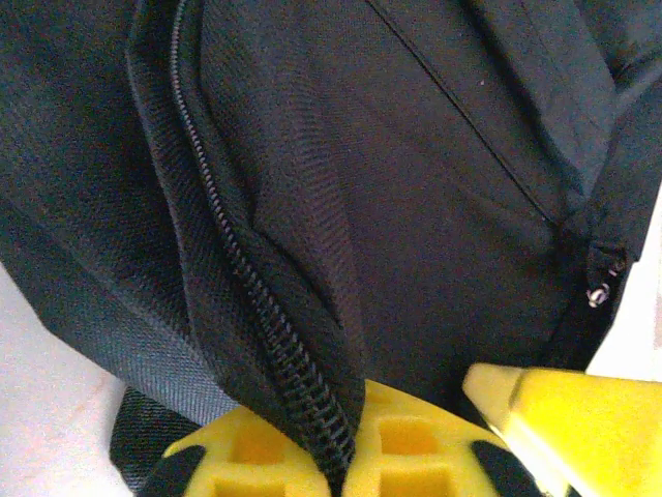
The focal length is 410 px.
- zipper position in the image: (264, 311)
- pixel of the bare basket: not in the image
